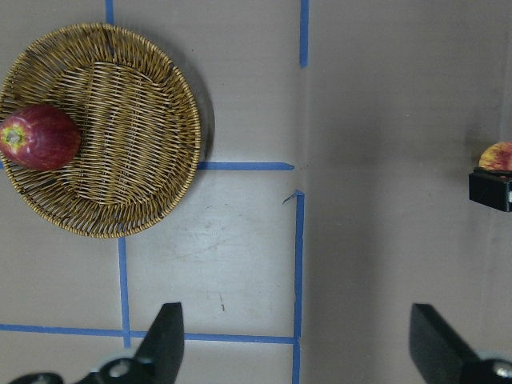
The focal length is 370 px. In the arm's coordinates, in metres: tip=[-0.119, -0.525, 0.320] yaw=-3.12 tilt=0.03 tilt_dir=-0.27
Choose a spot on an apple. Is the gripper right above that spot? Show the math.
Apple: at (40, 136)
Spot straight below the gripper: (284, 172)
Gap right in the picture: about -0.266 m
Gap up in the picture: about 0.053 m
Picture right, in the arm's axes = (cos(yaw), sin(yaw)) = (cos(-3.12), sin(-3.12)) = (-1.000, -0.022)
Picture up, in the arm's axes = (-sin(yaw), cos(yaw)) = (0.022, -1.000)
Move = gap right * picture right + gap up * picture up = -0.266 * (-1.000, -0.022) + 0.053 * (0.022, -1.000) = (0.267, -0.047) m
Goal = tip + move = (-0.119, -0.525) + (0.267, -0.047) = (0.148, -0.572) m
Length of the move = sqrt(0.267^2 + (-0.047)^2) = 0.271 m
Lined up (within 0.02 m)? 0.271 >= 0.02, so no
